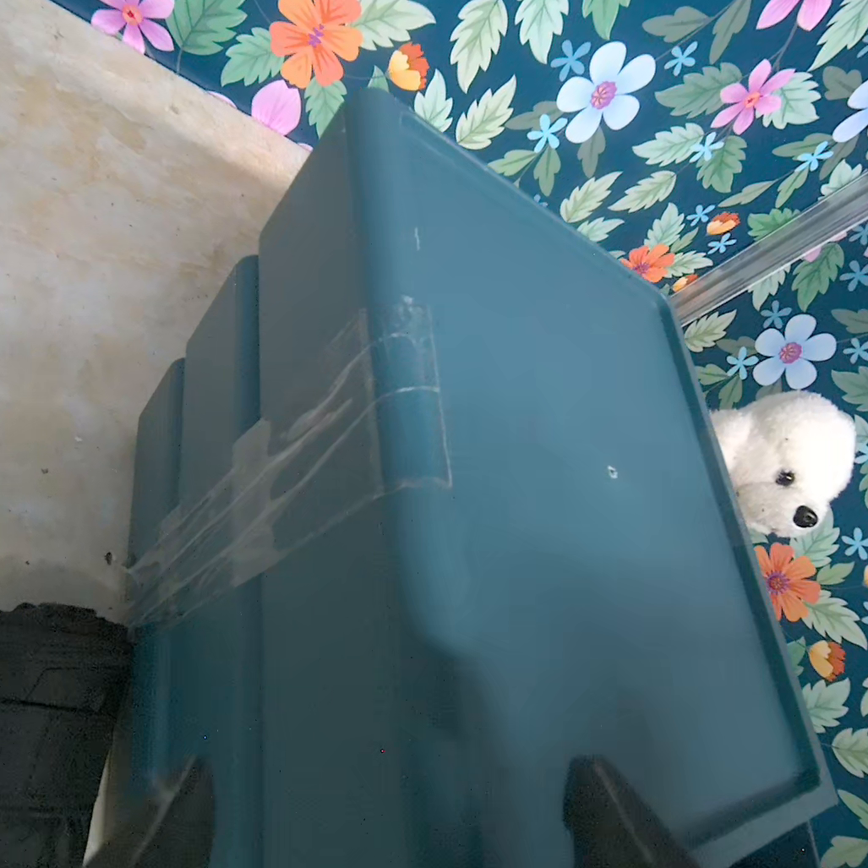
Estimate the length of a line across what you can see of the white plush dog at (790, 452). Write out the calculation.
Actual size ~ 11.8 cm
Edges: (773, 395), (814, 526)
Size in pixels = sqrt((814 - 773)**2 + (526 - 395)**2) = 137 px
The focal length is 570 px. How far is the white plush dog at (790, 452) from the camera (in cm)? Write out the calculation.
Depth = focal length * actual size / size in pixels = 570 * 11.8 / 137 = 49.1 cm
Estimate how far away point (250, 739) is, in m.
0.144
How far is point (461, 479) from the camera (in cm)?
12.7
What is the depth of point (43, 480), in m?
0.282
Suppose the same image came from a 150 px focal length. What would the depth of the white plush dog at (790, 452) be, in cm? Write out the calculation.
Depth = focal length * actual size / size in pixels = 150 * 11.8 / 137 = 12.9 cm
